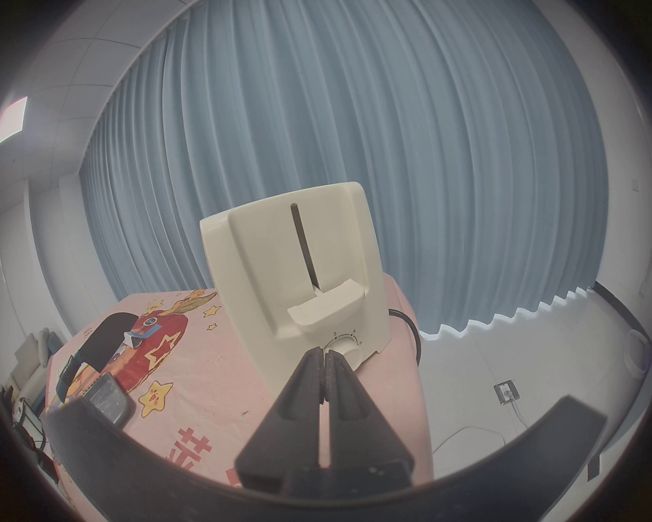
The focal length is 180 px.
Question: Going by depth from the camera, is point (377, 106) the nearer one relative to the lever at (326, 308)? (Y/N)
Answer: N

Question: Going by depth from the camera, is point (485, 298) the nearer one relative to point (239, 394)? (Y/N)
Answer: N

Question: Going by depth from the camera, is point (176, 330) the nearer one relative to point (246, 162)? (Y/N)
Answer: Y

Question: If I drew a straight line from the lever at (326, 308) to point (239, 394), how long would it be? No need to be exact.
Answer: 14 centimeters

